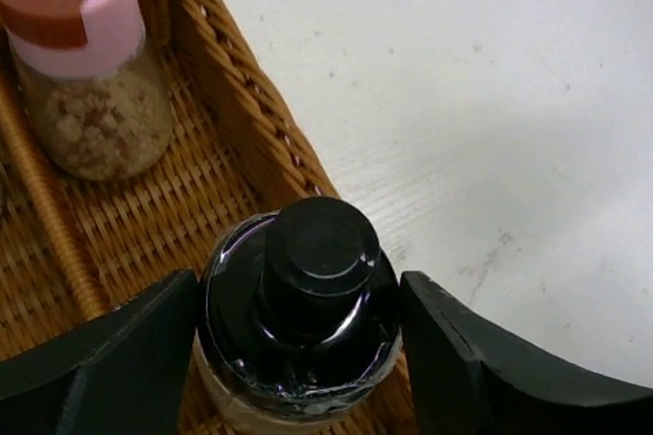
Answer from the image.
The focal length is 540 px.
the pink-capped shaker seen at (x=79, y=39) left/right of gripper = left
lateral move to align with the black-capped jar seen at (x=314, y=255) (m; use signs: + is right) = +0.005
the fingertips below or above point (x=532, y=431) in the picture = above
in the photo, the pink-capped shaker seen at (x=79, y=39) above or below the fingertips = above
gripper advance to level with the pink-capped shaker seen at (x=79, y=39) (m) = 0.078
